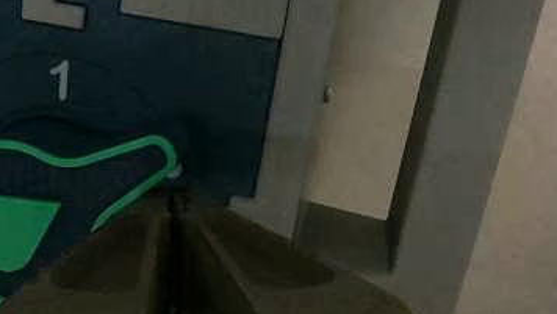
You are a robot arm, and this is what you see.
distance camera the knob located at (44,213)
[A] 22.4cm
[B] 14.3cm
[B] 14.3cm
Does the grey handle located at (503,49) lie beyond 24cm of the camera?
[A] Yes
[B] No
[B] No
How far away from the viewer does point (493,291) sit?
[A] 25.3cm
[B] 16.5cm
[C] 7.0cm
[D] 10.7cm
[A] 25.3cm
